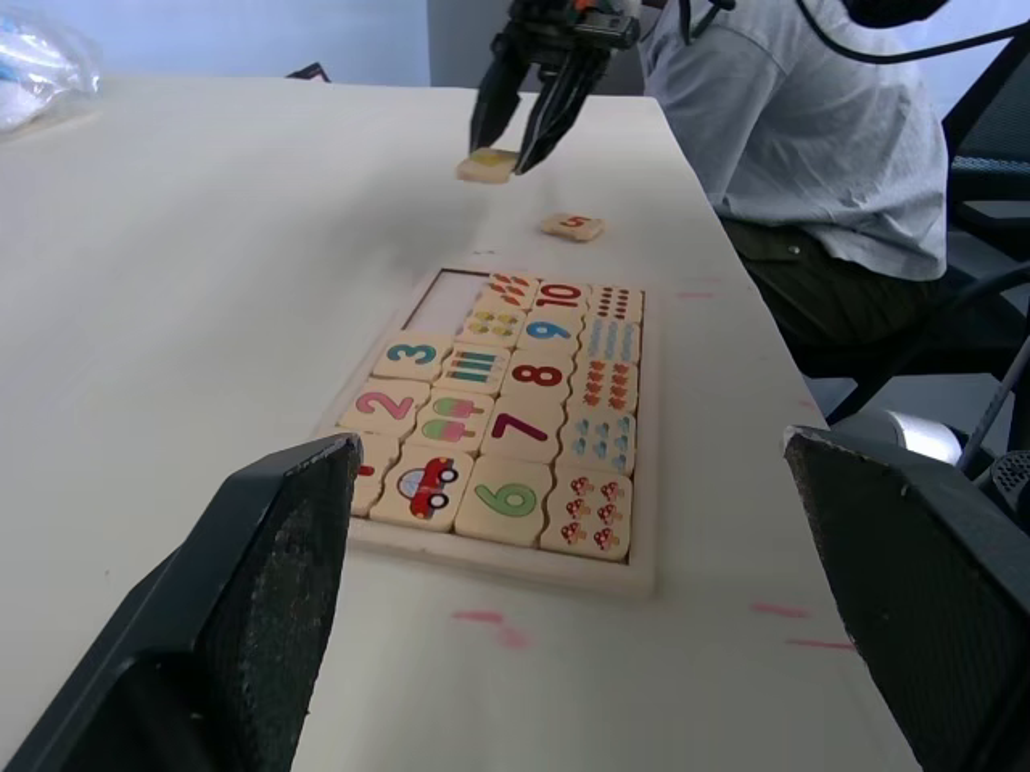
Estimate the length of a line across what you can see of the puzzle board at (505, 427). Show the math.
True size ≈ 13.0 cm
Edge pixels: (325, 413), (657, 440)
Size in the image = √((657 - 325)² + (440 - 413)²) = 333 px
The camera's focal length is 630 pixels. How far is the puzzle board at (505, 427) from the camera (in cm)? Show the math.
Distance = focal length · true size / size in the image = 630 · 13.0 / 333 = 24.6 cm
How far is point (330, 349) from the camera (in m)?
0.286
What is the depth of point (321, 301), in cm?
32.2
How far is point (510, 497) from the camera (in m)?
0.213
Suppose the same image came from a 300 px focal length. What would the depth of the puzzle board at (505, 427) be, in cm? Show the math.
Distance = focal length · true size / size in the image = 300 · 13.0 / 333 = 11.7 cm
